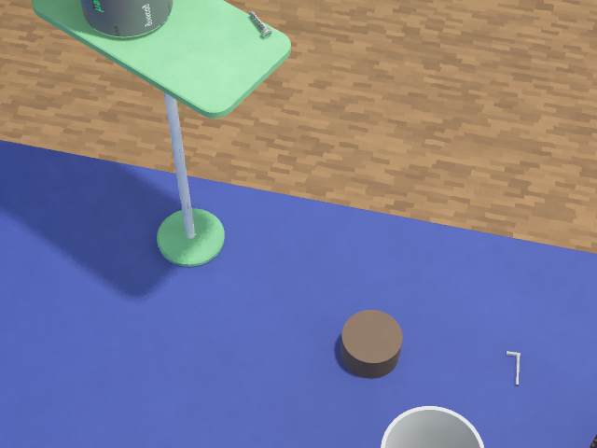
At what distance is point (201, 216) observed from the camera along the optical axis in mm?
1012

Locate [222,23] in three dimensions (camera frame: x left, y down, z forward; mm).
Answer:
(56, -146, 770)

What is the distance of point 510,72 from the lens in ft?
6.708

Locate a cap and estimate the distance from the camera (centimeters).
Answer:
(371, 343), 90.8 centimeters

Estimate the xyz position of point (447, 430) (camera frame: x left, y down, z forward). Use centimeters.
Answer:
(-11.7, 16.2, 82.6)

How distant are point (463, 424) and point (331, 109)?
1.240 meters

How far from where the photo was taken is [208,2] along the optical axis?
2.569ft

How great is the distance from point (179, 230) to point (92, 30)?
11.03 inches

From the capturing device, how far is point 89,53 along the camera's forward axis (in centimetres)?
207.2

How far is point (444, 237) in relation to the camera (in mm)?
1007

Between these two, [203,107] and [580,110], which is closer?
[203,107]

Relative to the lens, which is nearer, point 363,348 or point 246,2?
point 363,348

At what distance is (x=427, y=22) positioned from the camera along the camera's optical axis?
6.961 ft

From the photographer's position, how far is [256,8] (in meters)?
2.144

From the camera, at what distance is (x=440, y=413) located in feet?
2.669

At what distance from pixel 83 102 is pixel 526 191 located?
0.841 m

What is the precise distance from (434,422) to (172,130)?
1.037 ft

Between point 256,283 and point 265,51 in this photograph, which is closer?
point 265,51
